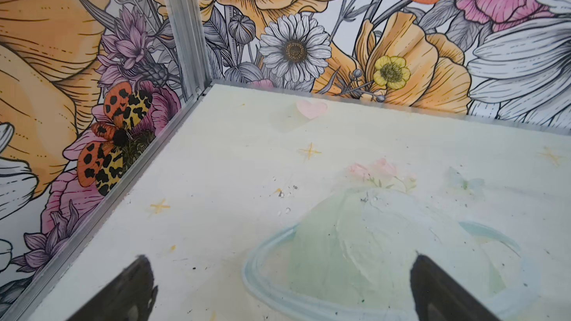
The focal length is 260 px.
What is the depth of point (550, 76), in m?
0.389
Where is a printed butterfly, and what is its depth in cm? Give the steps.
Position in the image: (101, 166)
Edge pixels: (90, 128), (129, 144)
Span in pixels = √((129 - 90)² + (144 - 128)²) = 42 px
Actual span ≈ 6.1 cm
Distance from the camera = focal length × actual span / span in pixels = 260 × 6.1 / 42 = 37.8 cm
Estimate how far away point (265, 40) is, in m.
0.473
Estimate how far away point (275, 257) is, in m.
0.260
